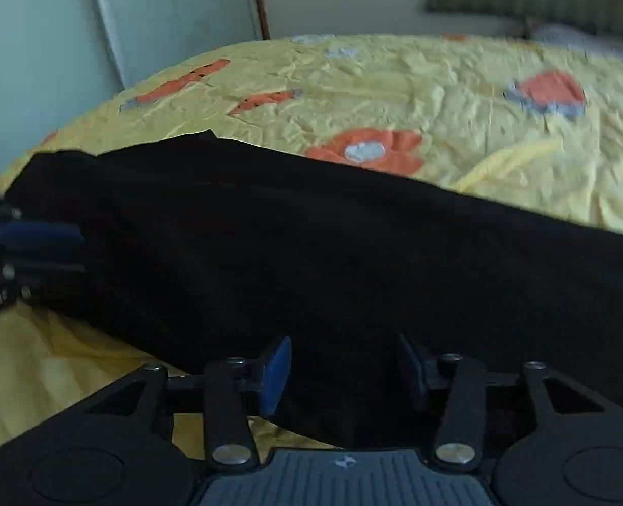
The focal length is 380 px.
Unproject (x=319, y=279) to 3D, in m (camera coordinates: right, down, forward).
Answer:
(0.004, 0.013, 0.186)

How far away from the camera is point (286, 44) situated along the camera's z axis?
719mm

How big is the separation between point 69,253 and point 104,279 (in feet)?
0.098

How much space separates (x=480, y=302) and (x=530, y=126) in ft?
0.727

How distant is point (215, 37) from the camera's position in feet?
4.192

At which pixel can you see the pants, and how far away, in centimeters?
(349, 259), 19.1 centimeters

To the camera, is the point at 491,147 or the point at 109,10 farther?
the point at 109,10

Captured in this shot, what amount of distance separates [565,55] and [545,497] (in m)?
0.709

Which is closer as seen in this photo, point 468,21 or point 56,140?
point 56,140

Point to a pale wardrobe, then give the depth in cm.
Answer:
(69, 15), 76.8 cm

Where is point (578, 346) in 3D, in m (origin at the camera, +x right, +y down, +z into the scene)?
(0.111, 0.040, 0.128)

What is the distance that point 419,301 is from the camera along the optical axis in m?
0.166

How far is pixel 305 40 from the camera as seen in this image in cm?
73.2

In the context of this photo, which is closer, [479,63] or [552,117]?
[552,117]

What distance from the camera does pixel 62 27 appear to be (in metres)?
0.765

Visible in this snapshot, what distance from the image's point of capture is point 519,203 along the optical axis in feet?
0.703

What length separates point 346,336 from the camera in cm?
15.9

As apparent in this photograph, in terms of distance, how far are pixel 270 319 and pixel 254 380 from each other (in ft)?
0.261

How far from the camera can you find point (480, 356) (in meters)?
0.139
